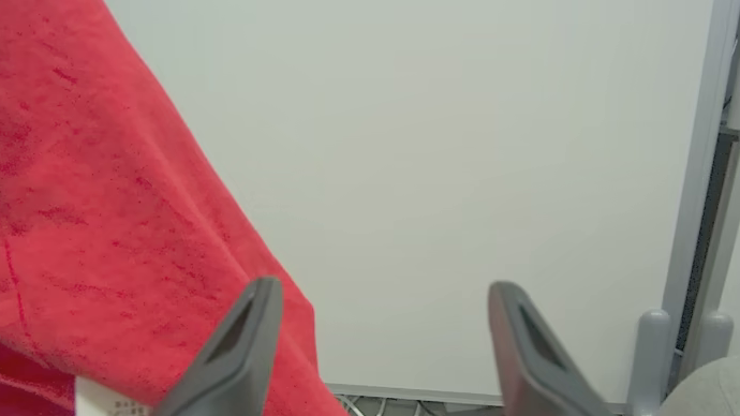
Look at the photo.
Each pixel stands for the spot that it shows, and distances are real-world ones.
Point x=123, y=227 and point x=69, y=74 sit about 1.7 in from each other.
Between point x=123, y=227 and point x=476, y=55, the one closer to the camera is point x=123, y=227.
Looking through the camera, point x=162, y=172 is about 5.8 in away.
